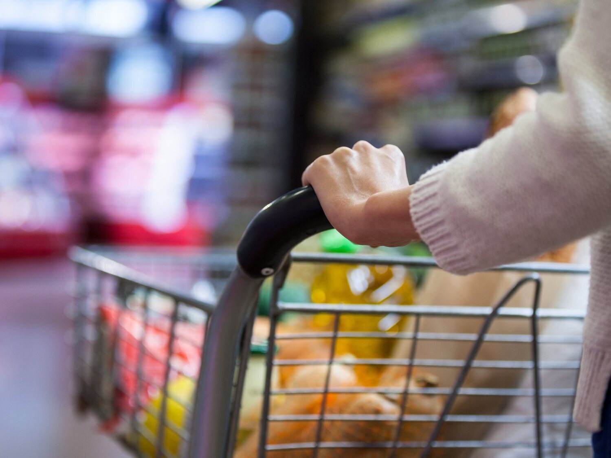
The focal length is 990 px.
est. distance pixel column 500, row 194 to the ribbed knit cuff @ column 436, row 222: 6 cm
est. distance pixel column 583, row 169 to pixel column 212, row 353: 46 cm
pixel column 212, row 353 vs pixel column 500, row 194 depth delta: 24 cm
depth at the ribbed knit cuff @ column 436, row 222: 87 cm
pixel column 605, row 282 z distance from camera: 95 cm
